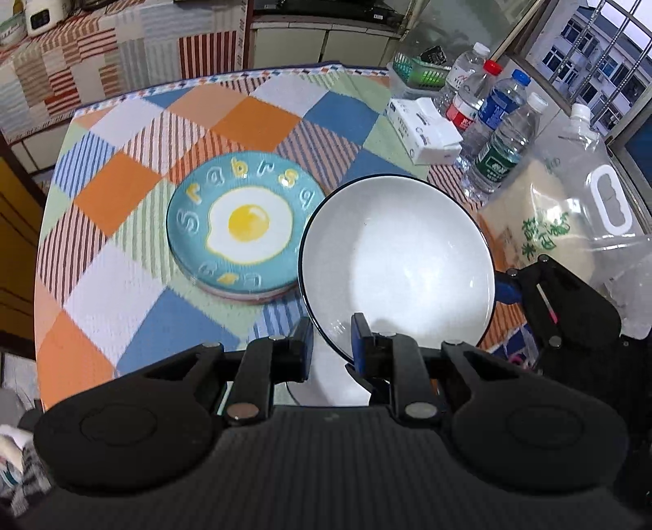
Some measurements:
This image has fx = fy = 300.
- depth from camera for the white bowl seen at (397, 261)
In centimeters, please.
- 19.1 cm
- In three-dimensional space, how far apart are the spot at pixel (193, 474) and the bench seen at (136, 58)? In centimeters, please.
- 143.5 cm
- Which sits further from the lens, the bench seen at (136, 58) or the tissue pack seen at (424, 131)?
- the bench
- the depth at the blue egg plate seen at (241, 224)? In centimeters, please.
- 36.5 cm
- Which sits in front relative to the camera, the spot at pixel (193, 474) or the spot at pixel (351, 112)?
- the spot at pixel (193, 474)
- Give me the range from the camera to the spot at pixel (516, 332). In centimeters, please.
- 38.1 cm
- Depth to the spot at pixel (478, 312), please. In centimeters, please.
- 16.6 cm
